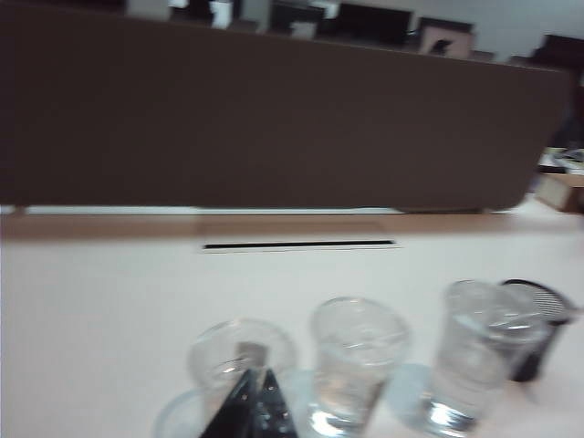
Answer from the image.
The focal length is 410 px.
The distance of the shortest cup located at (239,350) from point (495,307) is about 0.249 m.
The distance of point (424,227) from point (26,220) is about 0.778 m.
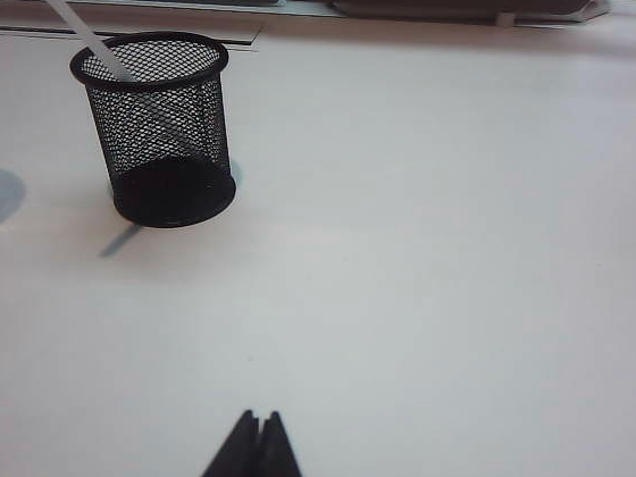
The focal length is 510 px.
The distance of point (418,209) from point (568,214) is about 0.104 m.
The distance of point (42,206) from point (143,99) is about 0.124 m.
